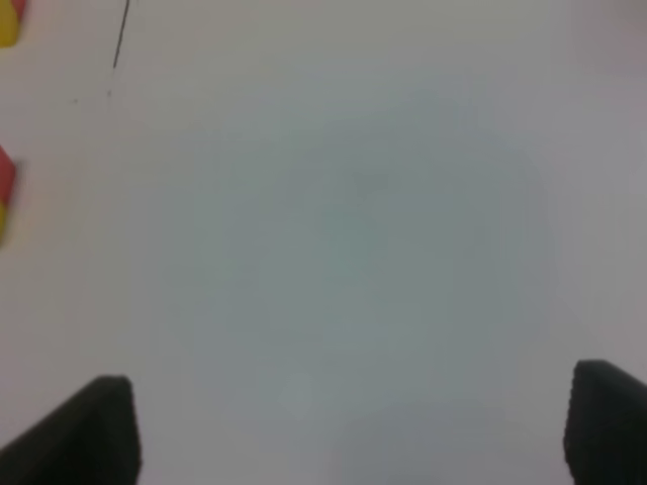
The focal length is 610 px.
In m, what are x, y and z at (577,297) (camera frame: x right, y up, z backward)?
(0.157, -0.034, -0.388)

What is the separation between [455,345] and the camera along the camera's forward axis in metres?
0.373

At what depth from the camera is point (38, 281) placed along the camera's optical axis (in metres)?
0.414

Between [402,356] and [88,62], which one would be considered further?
[88,62]

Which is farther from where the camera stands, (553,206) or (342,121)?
(342,121)

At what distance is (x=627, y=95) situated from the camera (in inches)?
19.34

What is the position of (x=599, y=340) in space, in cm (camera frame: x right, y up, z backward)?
(16.3, -5.8, -37.0)

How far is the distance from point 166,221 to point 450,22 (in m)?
0.313

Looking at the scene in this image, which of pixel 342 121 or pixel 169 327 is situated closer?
pixel 169 327

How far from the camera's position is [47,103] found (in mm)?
518

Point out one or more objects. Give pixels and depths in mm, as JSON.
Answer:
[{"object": "red cube", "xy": [5, 175], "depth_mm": 462}]

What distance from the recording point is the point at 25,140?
49.3cm

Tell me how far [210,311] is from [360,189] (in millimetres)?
140

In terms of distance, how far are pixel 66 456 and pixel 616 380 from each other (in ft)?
0.291

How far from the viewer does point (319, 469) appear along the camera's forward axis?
33.5 cm

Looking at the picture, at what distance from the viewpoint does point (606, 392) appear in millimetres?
104

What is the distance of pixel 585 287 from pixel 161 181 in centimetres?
30.4

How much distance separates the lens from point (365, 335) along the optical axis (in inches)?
14.94
